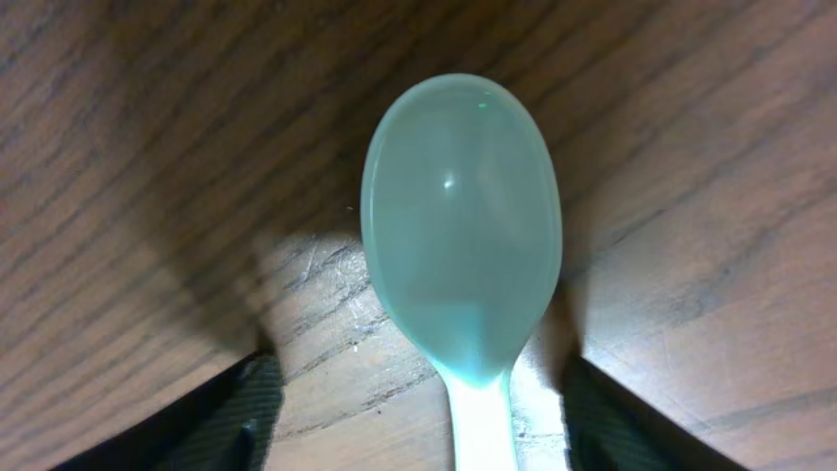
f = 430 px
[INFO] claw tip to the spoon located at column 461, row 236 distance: 42 mm
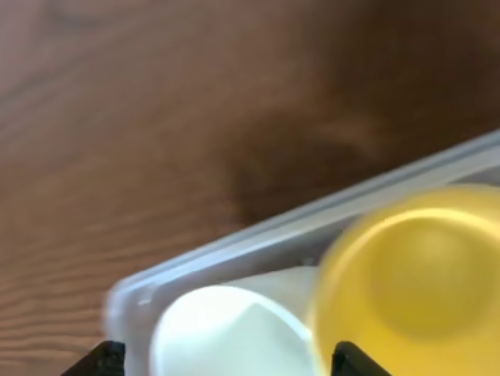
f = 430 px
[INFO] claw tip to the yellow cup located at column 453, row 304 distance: 130 mm
